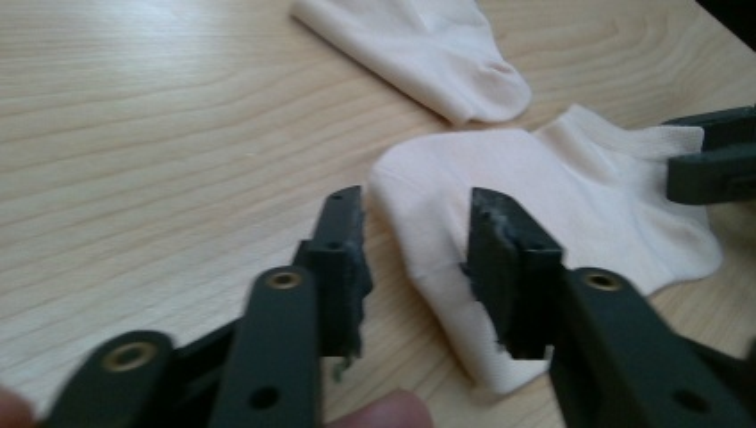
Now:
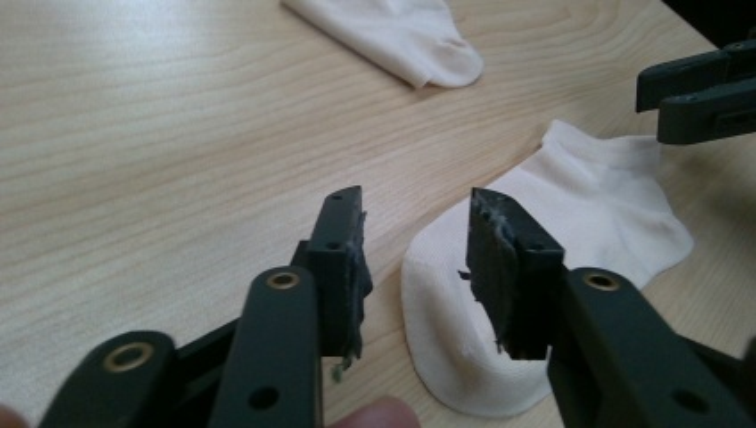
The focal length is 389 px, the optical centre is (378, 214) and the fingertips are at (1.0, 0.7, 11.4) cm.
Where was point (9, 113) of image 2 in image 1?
out of view
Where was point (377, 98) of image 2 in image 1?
[406, 137]
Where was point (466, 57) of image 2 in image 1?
[512, 86]
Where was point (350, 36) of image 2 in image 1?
[374, 59]
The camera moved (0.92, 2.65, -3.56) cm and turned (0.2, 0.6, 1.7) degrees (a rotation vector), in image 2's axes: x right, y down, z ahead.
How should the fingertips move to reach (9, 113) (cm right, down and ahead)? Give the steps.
Same point in image 1: out of view, so can't triangulate
Estimated depth ~ 12.3 cm
Right of the camera = (x - centre x) * depth / focal length = (9 - 378) * 12.3 / 389 = -11.7 cm
Down from the camera = (y - centre y) * depth / focal length = (113 - 214) * 12.3 / 389 = -3.2 cm
Offset = (right, down, depth) - fingertips = (-11.7, -3.2, 12.3) - (1.0, 0.7, 11.4) = (-12.7, -3.9, 0.9) cm
Between the fingers? no
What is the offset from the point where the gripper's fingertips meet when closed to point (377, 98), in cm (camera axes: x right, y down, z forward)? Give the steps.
Same point in image 1: (406, 137)
Lens distortion: small
Corrected for the turn = (406, 137) rotated by (-0.2, -0.6, -1.7) degrees = (400, 138)
Parallax in y = 138 - 98 = 40 px
Pixels from centre = 138 - 214 = -76 px
Depth = (focal length * move down - pixels from centre * move ahead) / parallax = (389 * 2.65 - (-76) * (-3.56)) / 40 = (1030.85 - 270.56) / 40 = 760.29 / 40 = 19.0 cm
Right of the camera = (x - centre x) * depth / focal length = (377 - 378) * 19.0 / 389 = 0.0 cm
Down from the camera = (y - centre y) * depth / focal length = (98 - 214) * 19.0 / 389 = -5.7 cm
Offset = (right, down, depth) - fingertips = (0.0, -5.7, 19.0) - (1.0, 0.7, 11.4) = (-1.0, -6.4, 7.6) cm
Between the fingers? no
